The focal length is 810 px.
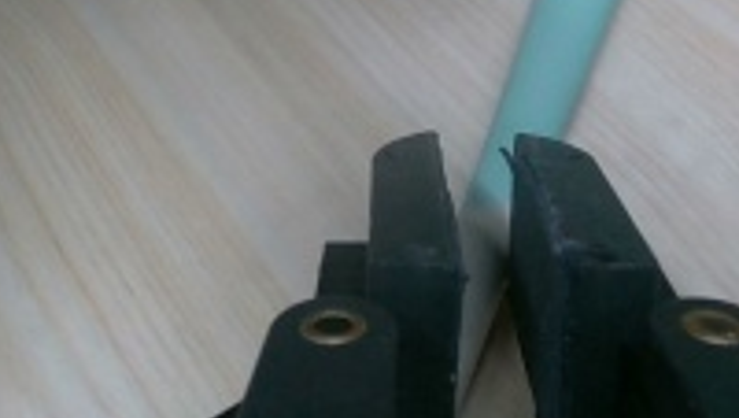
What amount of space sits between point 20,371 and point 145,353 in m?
0.02

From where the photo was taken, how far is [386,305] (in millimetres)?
73

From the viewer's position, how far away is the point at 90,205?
4.94 inches

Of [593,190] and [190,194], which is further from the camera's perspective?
[190,194]

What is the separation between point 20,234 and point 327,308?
0.239 feet

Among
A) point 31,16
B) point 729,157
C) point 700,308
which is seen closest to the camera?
point 700,308

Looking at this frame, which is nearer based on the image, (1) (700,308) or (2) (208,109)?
(1) (700,308)

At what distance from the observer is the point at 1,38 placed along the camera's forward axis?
139 millimetres

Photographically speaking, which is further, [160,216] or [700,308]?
[160,216]

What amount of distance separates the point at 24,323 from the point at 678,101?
104mm

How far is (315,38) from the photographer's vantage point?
13.4cm

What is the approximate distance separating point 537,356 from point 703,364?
0.77 inches

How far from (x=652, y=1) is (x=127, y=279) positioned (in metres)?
0.10

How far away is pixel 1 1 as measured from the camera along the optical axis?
14.2 centimetres

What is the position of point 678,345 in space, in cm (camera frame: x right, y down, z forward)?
(2.5, 1.1, 6.6)

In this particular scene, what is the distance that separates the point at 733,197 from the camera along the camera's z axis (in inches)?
4.60

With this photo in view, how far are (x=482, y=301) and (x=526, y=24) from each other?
53 mm

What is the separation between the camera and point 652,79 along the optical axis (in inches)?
4.94

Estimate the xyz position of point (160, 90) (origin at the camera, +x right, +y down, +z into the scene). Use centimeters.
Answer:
(-3.4, -2.0, 13.2)

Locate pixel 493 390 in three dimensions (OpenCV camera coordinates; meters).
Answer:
(0.017, 0.024, 0.109)

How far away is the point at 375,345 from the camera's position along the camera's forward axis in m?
0.07

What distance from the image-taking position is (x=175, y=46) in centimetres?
13.6

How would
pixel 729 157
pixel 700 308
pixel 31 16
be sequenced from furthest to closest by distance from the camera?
pixel 31 16 → pixel 729 157 → pixel 700 308
